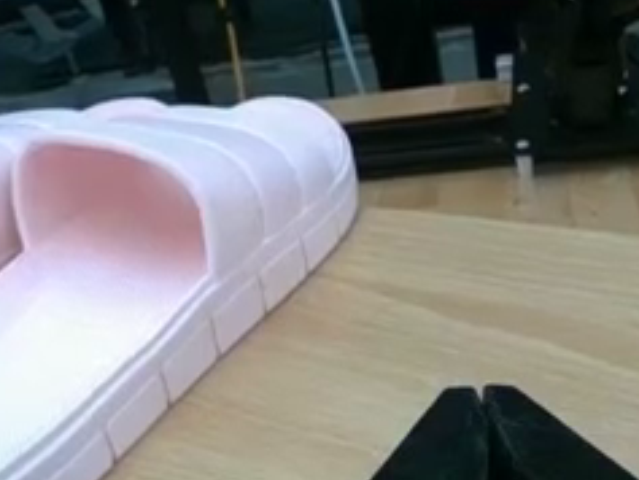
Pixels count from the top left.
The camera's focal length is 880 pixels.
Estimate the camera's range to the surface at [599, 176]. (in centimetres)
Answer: 63.1
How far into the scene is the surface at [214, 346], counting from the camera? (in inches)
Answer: 11.2
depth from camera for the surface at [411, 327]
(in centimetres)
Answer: 29.3
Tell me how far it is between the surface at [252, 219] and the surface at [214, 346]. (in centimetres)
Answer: 4.3
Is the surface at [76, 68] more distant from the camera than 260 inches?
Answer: No
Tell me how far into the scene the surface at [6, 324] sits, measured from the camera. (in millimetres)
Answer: 285
